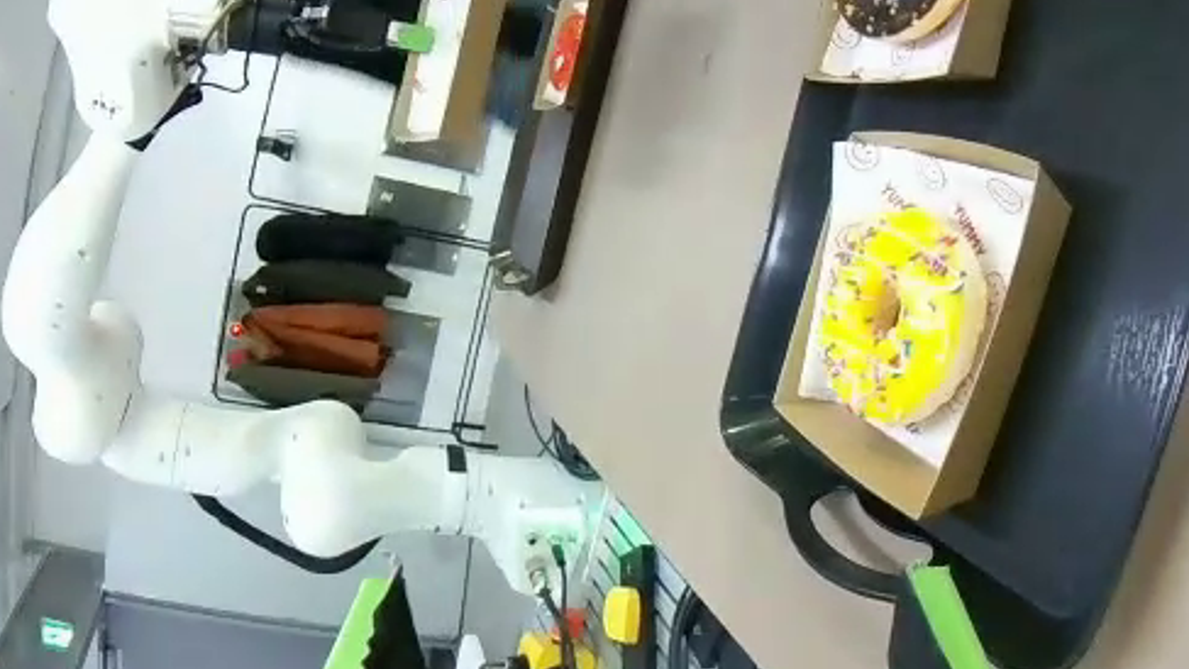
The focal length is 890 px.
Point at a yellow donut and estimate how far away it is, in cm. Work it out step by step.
Pixel: (902, 330)
Edges: (884, 423), (924, 210)
Apparent size = √((924 - 884)² + (423 - 210)²) = 217 px
True size ≈ 9.4 cm
Depth = focal length · true size / apparent size = 890 · 9.4 / 217 = 38.6 cm
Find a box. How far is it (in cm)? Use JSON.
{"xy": [921, 489], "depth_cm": 34.2}
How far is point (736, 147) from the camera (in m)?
0.618
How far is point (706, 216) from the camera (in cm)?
64.4
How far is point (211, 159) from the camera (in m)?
3.961
